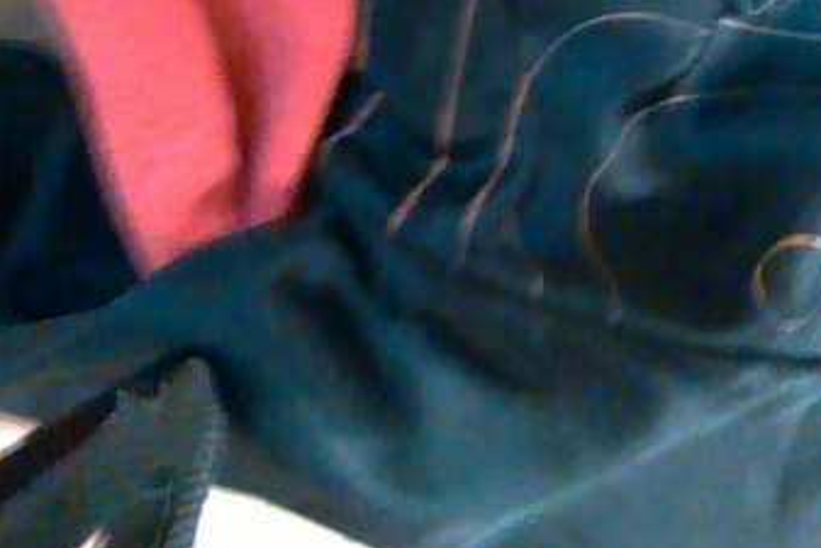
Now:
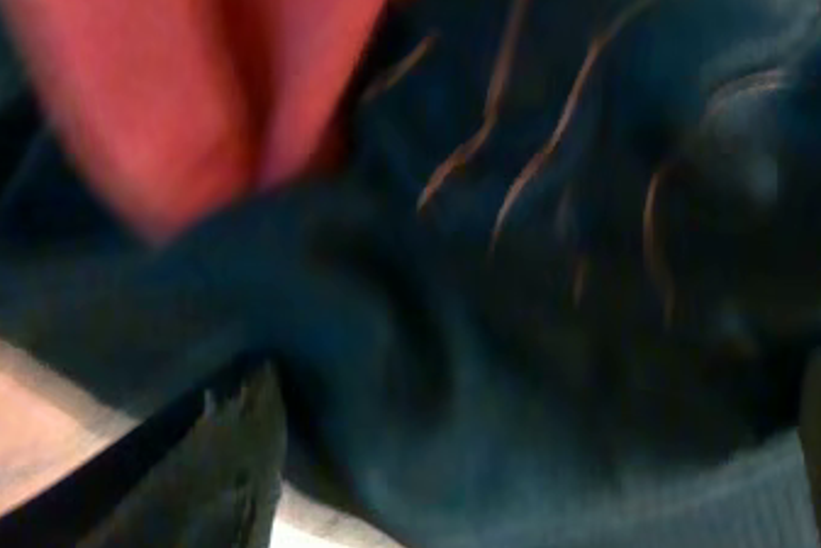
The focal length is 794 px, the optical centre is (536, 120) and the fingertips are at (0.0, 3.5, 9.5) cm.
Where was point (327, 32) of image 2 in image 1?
[303, 84]
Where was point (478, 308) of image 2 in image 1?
[443, 317]
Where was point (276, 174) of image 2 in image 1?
[257, 216]
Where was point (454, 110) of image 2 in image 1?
[407, 149]
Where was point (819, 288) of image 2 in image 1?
[736, 276]
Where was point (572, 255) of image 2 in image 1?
[526, 261]
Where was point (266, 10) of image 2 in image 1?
[248, 74]
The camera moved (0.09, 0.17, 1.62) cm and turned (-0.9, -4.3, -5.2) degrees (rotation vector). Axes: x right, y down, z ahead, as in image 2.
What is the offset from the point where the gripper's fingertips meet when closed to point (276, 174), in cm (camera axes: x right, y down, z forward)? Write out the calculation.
Match in image 1: (257, 216)
Lens distortion: small
With the camera's turn undone = (257, 216) rotated by (0.9, 4.3, 5.2) degrees = (316, 179)
Disparity in x = 316 − 276 = 40 px
Pixels from centre = 316 − 536 = -220 px
Depth = (focal length × move right − pixels from centre × move ahead) ÷ disparity = (794 × 0.09 − (-220) × 1.62) ÷ 40 = (71.46 − (-356.4)) ÷ 40 = 427.86 ÷ 40 = 10.7 cm
Right of the camera = (x − centre x) × depth ÷ focal length = (276 − 536) × 10.7 ÷ 794 = -3.5 cm
Down from the camera = (y − centre y) × depth ÷ focal length = (174 − 120) × 10.7 ÷ 794 = 0.7 cm
Offset = (right, down, depth) − fingertips = (-3.5, 0.7, 10.7) − (0.0, 3.5, 9.5) = (-3.5, -2.8, 1.2) cm
Between the fingers? no
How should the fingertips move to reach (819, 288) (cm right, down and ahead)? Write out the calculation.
Match in image 1: (736, 276)
Lens distortion: small
With the camera's turn undone = (736, 276) rotated by (0.9, 4.3, 5.2) degrees = (785, 287)
Disparity in x = 785 − 819 = -34 px
Pixels from centre = 785 − 536 = 249 px
Depth = (focal length × move right − pixels from centre × move ahead) ÷ disparity = (794 × 0.09 − 249 × 1.62) ÷ (-34) = (71.46 − 403.38) ÷ (-34) = -331.92 ÷ (-34) = 9.8 cm
Right of the camera = (x − centre x) × depth ÷ focal length = (819 − 536) × 9.8 ÷ 794 = 3.5 cm
Down from the camera = (y − centre y) × depth ÷ focal length = (288 − 120) × 9.8 ÷ 794 = 2.1 cm
Offset = (right, down, depth) − fingertips = (3.5, 2.1, 9.8) − (0.0, 3.5, 9.5) = (3.5, -1.4, 0.3) cm
Between the fingers? maybe
